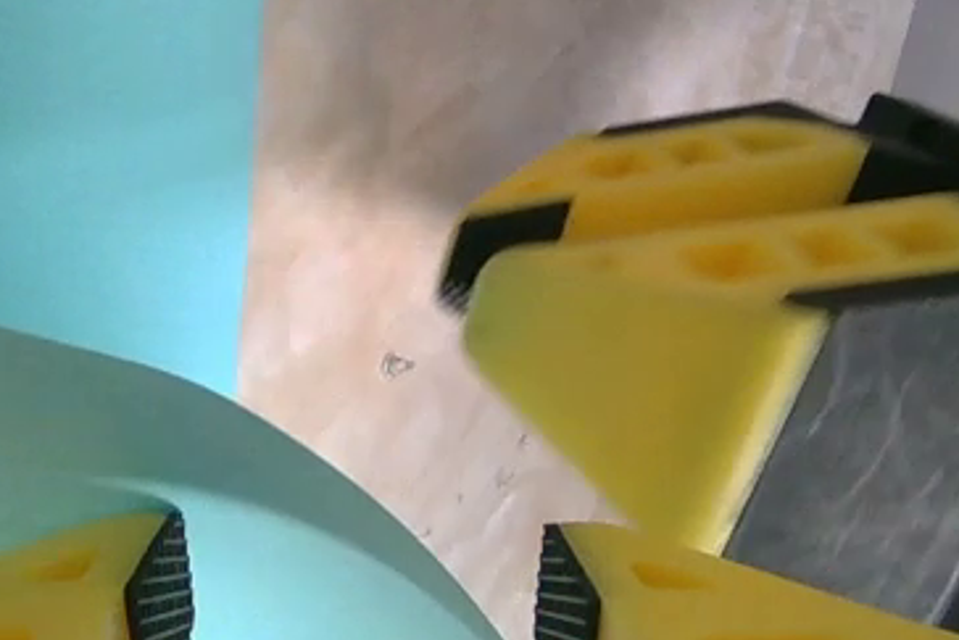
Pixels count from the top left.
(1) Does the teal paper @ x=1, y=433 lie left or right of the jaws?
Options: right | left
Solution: left
